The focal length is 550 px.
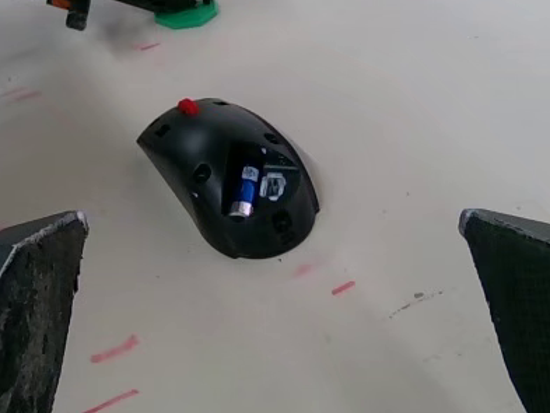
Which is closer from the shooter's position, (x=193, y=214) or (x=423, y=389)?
(x=423, y=389)

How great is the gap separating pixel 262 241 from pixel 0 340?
0.595 ft

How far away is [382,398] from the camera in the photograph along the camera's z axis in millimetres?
203

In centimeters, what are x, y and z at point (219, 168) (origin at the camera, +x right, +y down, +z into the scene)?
(-2.6, -1.7, 25.0)

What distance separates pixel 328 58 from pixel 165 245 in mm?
169

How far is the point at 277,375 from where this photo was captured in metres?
0.209

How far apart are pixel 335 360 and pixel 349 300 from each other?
1.11 inches

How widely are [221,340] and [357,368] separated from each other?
5.3 cm

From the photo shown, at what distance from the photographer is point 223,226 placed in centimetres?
24.3

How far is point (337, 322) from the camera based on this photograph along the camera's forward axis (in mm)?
225

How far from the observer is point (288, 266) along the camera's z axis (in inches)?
9.59

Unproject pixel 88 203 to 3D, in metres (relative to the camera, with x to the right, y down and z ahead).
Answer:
(-0.095, -0.001, 0.273)

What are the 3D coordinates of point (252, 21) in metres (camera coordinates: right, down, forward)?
(-0.016, -0.129, 0.382)

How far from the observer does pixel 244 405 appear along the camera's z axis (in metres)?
0.202

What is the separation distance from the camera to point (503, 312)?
0.312 ft

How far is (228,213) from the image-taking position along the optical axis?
24.3 cm

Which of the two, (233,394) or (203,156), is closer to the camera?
(233,394)

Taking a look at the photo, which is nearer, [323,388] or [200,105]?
[323,388]

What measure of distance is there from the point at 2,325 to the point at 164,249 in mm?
189

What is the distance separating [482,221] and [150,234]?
185mm

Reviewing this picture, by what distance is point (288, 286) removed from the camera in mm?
237
